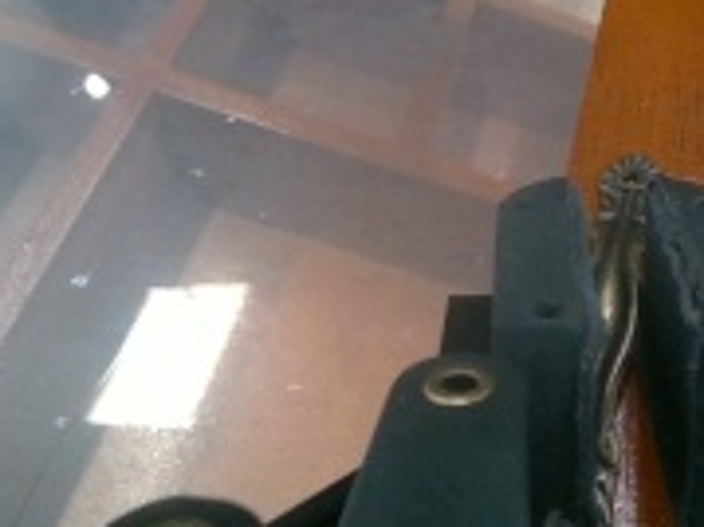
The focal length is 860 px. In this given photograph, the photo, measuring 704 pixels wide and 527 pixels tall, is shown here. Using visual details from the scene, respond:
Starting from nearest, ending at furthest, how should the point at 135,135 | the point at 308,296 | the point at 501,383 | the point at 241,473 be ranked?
the point at 501,383, the point at 241,473, the point at 308,296, the point at 135,135

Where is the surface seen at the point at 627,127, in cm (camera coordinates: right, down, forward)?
(4.9, -2.4, 14.7)

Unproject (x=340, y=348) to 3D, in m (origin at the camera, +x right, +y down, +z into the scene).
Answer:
(-0.001, 0.015, 0.161)

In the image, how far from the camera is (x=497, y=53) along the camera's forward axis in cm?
18.6

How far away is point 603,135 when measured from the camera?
0.483 feet

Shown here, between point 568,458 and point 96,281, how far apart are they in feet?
0.403

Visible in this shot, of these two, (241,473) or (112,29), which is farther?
(112,29)

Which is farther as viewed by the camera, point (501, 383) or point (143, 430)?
point (143, 430)

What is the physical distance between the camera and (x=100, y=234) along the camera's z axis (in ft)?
0.612

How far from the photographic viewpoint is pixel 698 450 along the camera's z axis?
3.00 inches

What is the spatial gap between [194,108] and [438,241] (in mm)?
67

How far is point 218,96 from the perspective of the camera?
0.652ft

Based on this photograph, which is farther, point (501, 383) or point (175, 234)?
point (175, 234)

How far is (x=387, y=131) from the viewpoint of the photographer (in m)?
0.183

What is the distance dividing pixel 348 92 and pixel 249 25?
0.034 m

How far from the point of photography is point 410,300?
0.536ft

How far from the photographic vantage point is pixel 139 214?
7.38 inches

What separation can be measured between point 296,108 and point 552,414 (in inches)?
4.97

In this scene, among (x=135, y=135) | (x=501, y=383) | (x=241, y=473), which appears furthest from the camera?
(x=135, y=135)

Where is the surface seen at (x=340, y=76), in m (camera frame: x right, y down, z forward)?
(-0.002, -0.042, 0.194)

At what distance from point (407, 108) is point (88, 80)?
0.247ft

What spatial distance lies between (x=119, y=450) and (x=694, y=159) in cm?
10.7

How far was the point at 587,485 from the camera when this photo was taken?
3.22 inches
